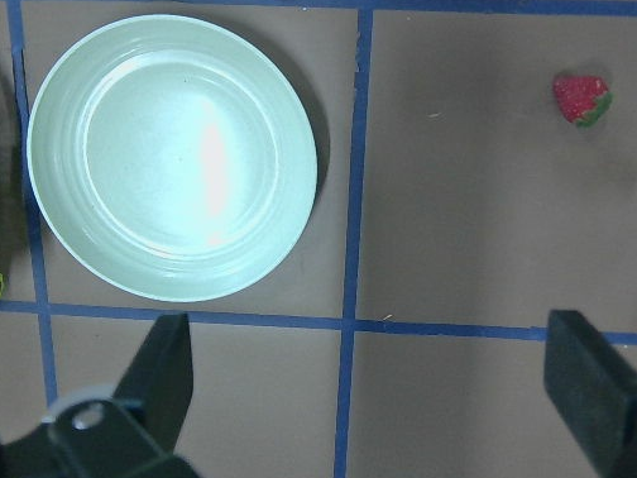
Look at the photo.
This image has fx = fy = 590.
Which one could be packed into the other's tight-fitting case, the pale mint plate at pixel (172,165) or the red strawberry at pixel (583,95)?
the red strawberry

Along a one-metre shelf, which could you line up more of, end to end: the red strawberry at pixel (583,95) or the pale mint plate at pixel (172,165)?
the red strawberry

